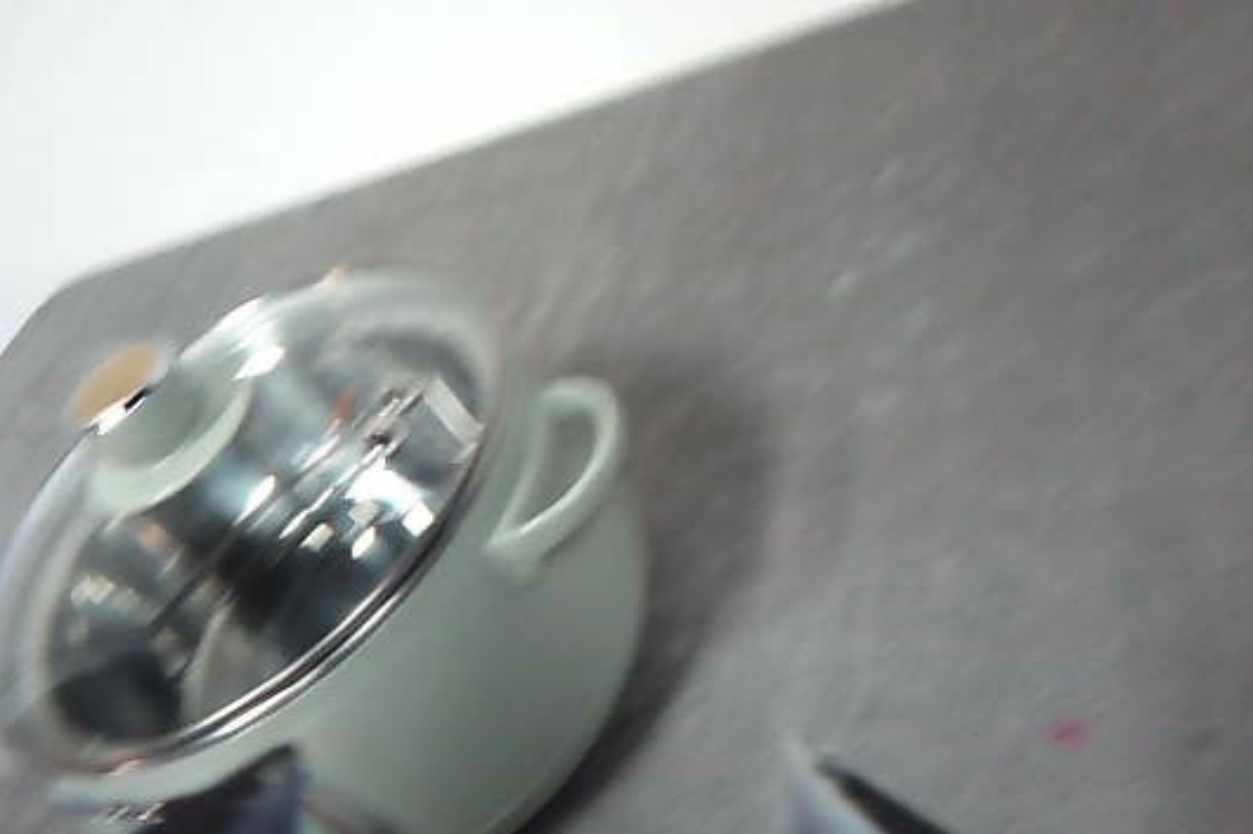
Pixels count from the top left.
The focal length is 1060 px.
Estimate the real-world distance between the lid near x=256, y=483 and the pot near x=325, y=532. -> 1.5 in.
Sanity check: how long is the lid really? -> 8.6 in.
